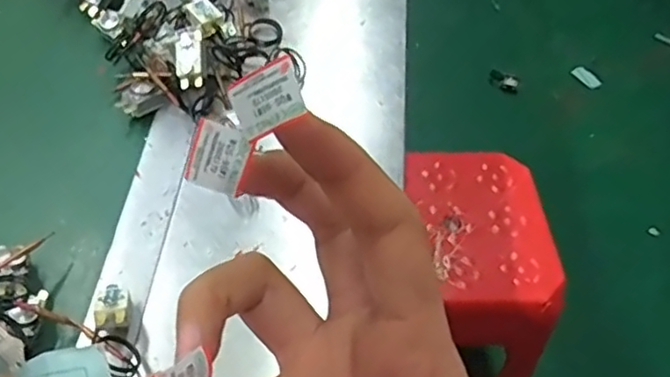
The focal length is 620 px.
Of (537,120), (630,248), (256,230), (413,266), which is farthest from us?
(537,120)

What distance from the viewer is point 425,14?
1933 millimetres

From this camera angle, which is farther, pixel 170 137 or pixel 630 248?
pixel 630 248

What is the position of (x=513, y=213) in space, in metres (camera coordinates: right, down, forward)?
(0.254, 0.038, 0.922)

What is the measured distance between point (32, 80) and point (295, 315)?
0.746 m

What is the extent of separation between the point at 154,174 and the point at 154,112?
0.273 ft

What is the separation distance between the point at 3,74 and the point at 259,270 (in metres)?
0.742

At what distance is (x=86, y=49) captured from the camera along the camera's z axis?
31.10 inches

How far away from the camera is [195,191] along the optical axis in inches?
22.81

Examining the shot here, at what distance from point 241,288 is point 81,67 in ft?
2.403

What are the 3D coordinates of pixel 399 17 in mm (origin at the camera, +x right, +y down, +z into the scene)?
(75, -207, 781)

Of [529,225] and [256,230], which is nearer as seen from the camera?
[256,230]

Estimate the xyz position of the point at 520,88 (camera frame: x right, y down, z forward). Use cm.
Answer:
(49.4, -26.5, 175.6)

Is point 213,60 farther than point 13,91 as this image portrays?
No

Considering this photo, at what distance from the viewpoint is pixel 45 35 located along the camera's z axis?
0.782m

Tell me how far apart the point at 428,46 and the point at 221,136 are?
187.0cm

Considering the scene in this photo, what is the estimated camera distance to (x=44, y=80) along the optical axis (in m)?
0.801

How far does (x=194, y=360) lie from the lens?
0.152 meters

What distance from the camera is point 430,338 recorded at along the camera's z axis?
0.160 m

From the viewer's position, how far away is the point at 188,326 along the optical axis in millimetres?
158

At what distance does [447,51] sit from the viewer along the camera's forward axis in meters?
1.984

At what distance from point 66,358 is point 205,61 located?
1.556ft

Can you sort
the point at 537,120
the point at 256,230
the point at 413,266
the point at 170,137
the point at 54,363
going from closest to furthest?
the point at 413,266
the point at 54,363
the point at 256,230
the point at 170,137
the point at 537,120
